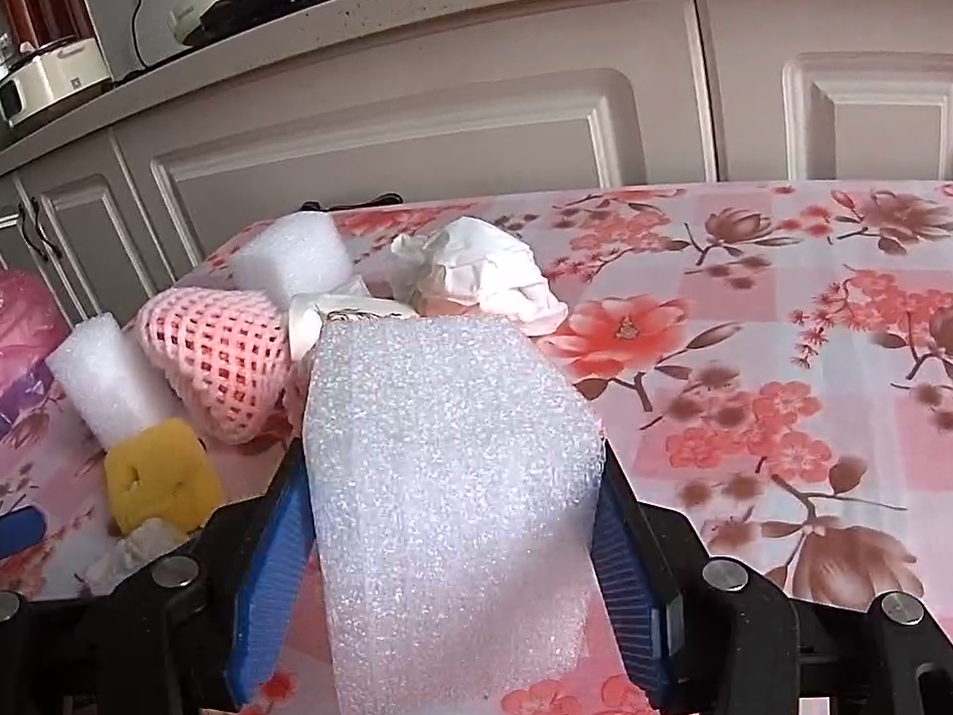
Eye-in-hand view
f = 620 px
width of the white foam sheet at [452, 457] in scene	5.0 cm
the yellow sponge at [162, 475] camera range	26.7 cm
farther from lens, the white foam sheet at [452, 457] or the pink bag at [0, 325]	the pink bag
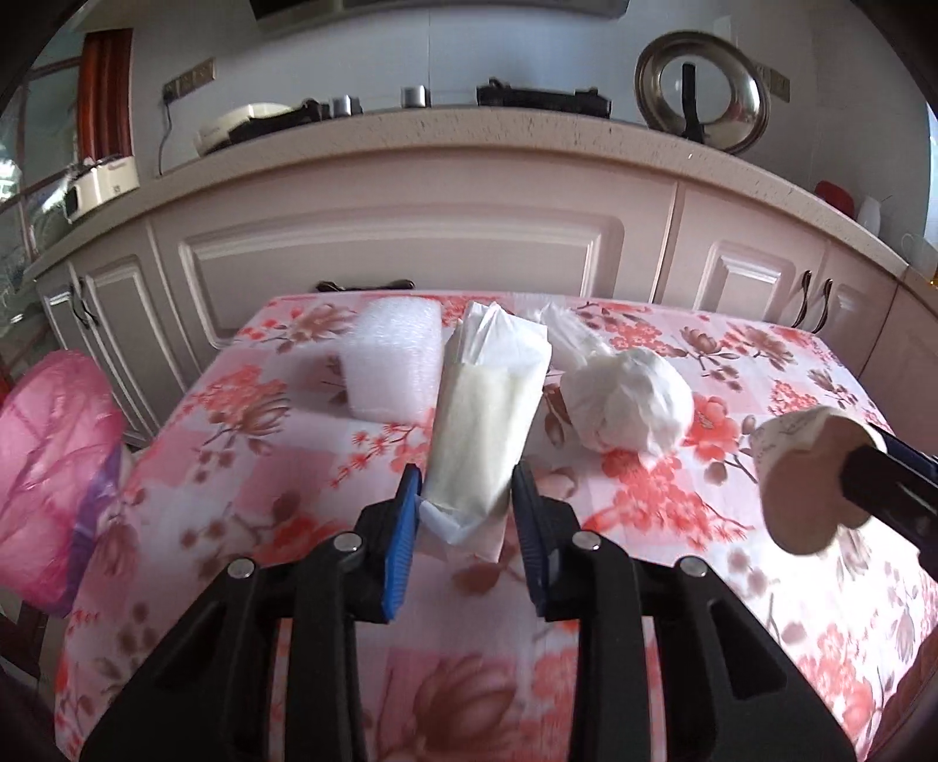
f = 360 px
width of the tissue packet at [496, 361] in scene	3.1 cm
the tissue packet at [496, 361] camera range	12.8 cm
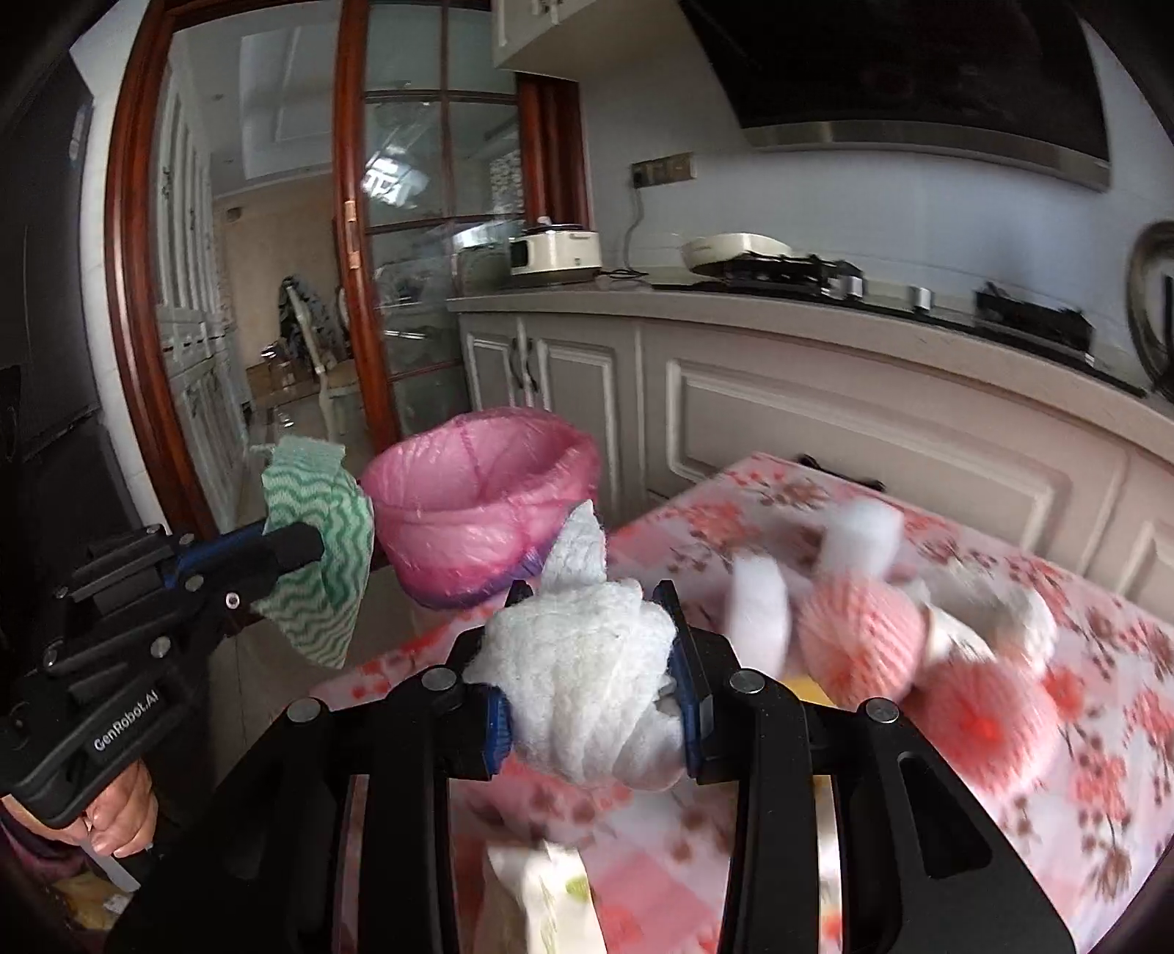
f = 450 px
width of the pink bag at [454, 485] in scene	21.8 cm
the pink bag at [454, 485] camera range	56.6 cm
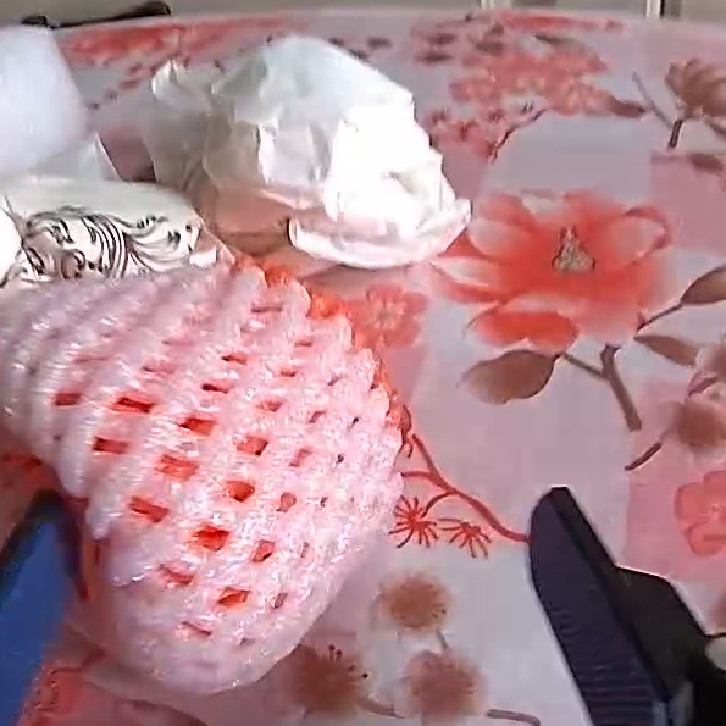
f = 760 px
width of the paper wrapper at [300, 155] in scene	6.9 cm
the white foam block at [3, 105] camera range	27.0 cm
